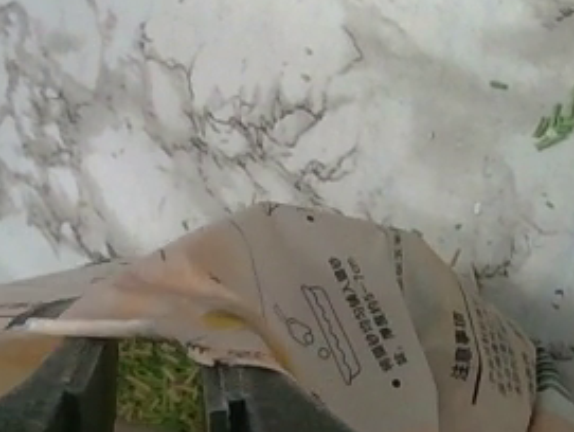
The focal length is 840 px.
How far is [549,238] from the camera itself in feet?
0.874

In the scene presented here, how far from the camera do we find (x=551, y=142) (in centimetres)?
26.8

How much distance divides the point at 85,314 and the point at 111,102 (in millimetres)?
334

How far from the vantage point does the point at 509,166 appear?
0.278 metres

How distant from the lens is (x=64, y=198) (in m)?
0.491

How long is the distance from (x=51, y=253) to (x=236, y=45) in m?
0.197

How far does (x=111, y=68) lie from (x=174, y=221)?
10.8 cm

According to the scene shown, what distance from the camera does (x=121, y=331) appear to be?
129 mm

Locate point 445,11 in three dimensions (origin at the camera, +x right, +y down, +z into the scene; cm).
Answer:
(5.5, -7.1, 29.9)

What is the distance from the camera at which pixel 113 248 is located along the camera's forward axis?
1.469ft

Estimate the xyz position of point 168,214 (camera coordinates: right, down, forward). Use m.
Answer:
(-0.060, -0.001, 0.413)

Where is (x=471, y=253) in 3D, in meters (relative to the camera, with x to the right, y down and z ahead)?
(0.061, 0.012, 0.287)

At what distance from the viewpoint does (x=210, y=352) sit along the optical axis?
0.120 meters

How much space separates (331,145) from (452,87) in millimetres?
59

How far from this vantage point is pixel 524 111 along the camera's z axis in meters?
0.275

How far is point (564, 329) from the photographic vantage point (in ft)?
0.858
